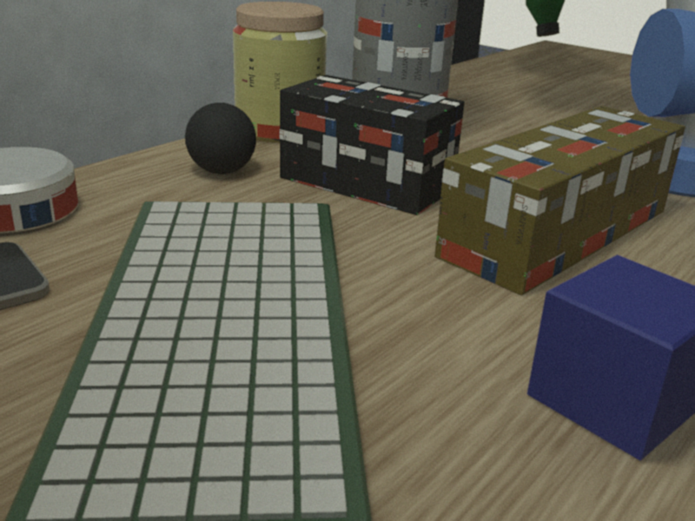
The camera sees the point at 321,415 at a depth of 31.3 cm.
The estimated depth of the ball at 220,138 from the camera is 56.9 cm.
The jar at 274,57 appears at a camera distance of 64.1 cm.
The distance between the camera and the keyboard at 209,379 comes out to 33.7 cm.
Seen from the camera, the box at 368,141 lies at a depth of 54.4 cm.
The nearer to the camera, of the point at 355,504 and the point at 654,116, is the point at 355,504.
The z-distance from the camera to the point at 656,325 is 30.8 cm.
Comparing how far the point at 254,391 and the point at 524,125 are from the camera, the nearer is the point at 254,391.
